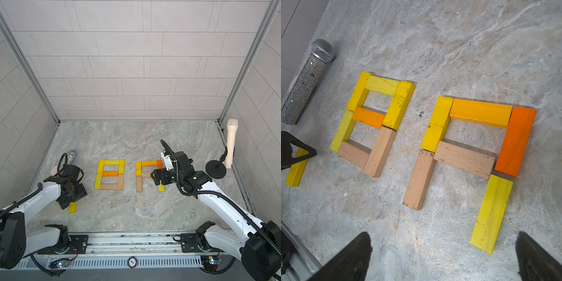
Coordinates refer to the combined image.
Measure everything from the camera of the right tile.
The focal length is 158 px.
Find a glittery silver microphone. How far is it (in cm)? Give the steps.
Pixel: (305, 82)
Edge pixels: (285, 123), (327, 41)
Size in the image = sqrt((327 - 285)^2 + (123 - 41)^2) = 92 px
Physical size ≈ 23.9 cm
Distance = focal length * physical size / size in the image = 158 * 23.9 / 92 = 41.0 cm
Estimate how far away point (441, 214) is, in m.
0.25
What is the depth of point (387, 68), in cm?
36.9
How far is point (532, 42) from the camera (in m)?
0.26
